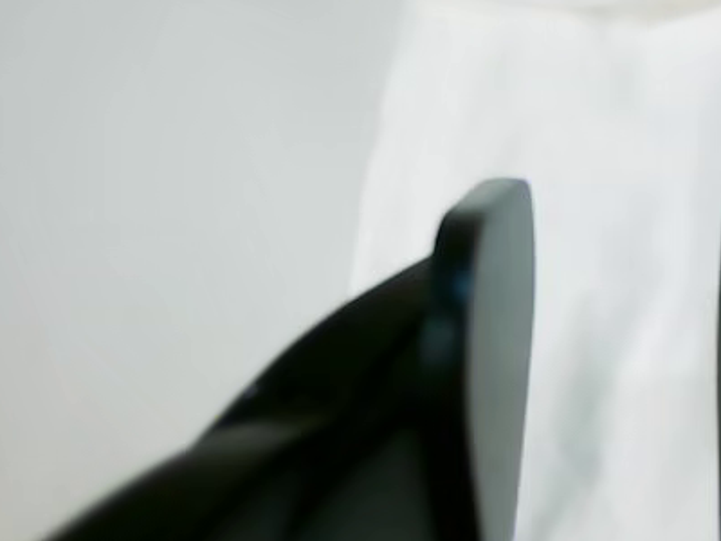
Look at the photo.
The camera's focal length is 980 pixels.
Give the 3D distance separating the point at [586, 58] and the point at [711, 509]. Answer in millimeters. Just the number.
104
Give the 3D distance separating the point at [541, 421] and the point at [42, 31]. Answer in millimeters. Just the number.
197
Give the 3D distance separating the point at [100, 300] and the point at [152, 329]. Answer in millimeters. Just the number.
22
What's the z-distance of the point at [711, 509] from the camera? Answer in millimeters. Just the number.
205
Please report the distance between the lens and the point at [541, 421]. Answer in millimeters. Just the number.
228
